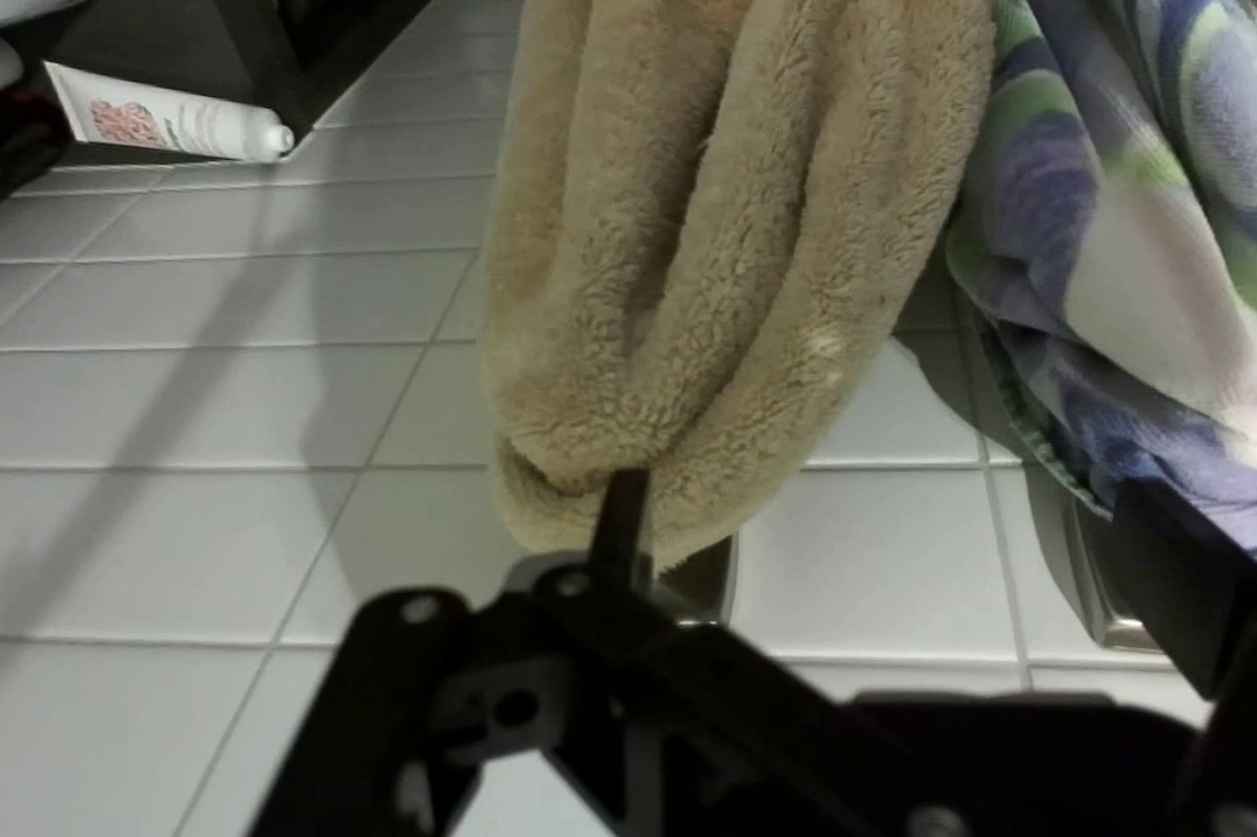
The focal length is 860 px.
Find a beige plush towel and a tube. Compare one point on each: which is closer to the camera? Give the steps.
Beige plush towel: at (740, 132), depth: about 23.0 cm
Tube: at (122, 111), depth: about 48.3 cm
Compare the depths: 23.0 < 48.3
Closer: beige plush towel
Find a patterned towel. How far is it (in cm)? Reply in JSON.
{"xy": [1144, 255], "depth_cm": 21.9}
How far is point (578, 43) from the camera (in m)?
0.29
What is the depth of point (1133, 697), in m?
0.23
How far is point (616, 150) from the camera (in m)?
0.23
